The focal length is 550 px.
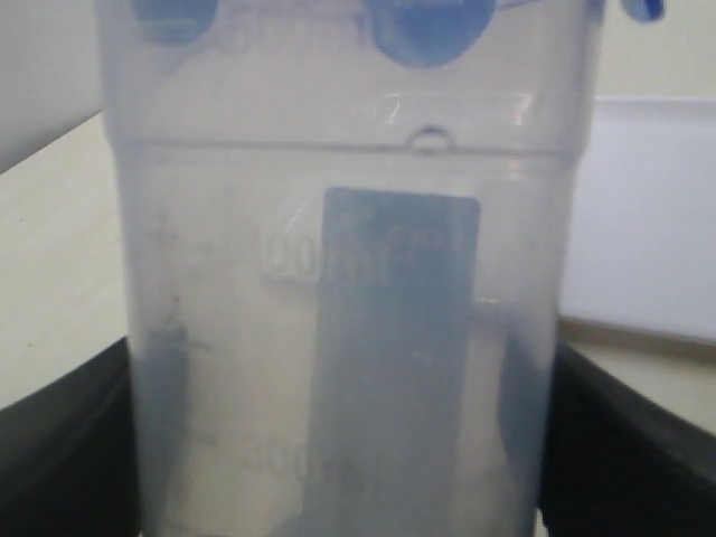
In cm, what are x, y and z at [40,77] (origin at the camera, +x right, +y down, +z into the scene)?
(-25.1, -13.2, 44.3)

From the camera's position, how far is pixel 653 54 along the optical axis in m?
0.394

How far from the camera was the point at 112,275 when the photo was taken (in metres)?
0.288

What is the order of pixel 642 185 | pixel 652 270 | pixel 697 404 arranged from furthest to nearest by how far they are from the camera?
pixel 642 185
pixel 652 270
pixel 697 404

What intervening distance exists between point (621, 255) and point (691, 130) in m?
0.120

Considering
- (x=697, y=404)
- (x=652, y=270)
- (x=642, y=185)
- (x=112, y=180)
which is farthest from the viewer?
(x=112, y=180)

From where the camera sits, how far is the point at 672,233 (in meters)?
0.242

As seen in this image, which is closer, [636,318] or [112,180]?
[636,318]

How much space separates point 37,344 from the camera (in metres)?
0.256

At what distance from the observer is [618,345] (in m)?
0.202

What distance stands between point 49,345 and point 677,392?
255 mm

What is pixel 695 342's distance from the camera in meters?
0.198

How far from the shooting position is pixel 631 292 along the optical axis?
0.218 m

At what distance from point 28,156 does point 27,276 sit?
18.6cm

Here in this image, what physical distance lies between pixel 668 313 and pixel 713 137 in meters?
0.142

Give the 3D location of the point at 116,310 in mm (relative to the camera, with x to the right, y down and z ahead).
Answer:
(-114, 32, 265)

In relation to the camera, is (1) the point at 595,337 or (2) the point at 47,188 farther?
(2) the point at 47,188

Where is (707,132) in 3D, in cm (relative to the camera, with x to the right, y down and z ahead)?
(19.0, -6.0, 30.1)

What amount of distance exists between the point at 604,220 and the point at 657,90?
14.8 centimetres

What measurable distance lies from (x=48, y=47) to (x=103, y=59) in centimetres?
5.0

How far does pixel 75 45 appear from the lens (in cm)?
46.8

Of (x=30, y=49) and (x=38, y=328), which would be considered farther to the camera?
(x=30, y=49)

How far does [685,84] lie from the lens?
0.350 meters
